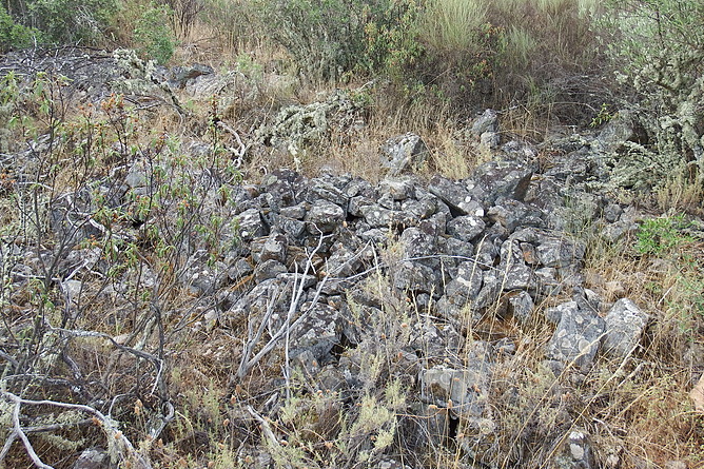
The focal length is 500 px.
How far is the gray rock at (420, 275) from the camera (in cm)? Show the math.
Edges: (393, 275), (441, 284)
Real span: about 29.0 cm
Span in the image = sqrt((441 - 393)^2 + (284 - 275)^2) = 49 px
Depth = focal length * real span / span in the image = 500 * 29.0 / 49 = 295.9 cm
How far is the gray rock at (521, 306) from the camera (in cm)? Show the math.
Edges: (522, 290), (522, 322)
Real span: about 18.6 cm
Span in the image = 322 - 290 = 32 px
Depth = focal length * real span / span in the image = 500 * 18.6 / 32 = 290.6 cm
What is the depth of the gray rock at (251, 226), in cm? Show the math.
Edges: (243, 211), (254, 239)
Real span: about 20.1 cm
Span in the image = sqrt((254 - 243)^2 + (239 - 211)^2) = 30 px
Depth = focal length * real span / span in the image = 500 * 20.1 / 30 = 335.0 cm
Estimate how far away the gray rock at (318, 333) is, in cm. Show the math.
Edges: (335, 308), (294, 361)
Real span: about 34.7 cm
Span in the image = sqrt((335 - 294)^2 + (361 - 308)^2) = 67 px
Depth = focal length * real span / span in the image = 500 * 34.7 / 67 = 259.0 cm
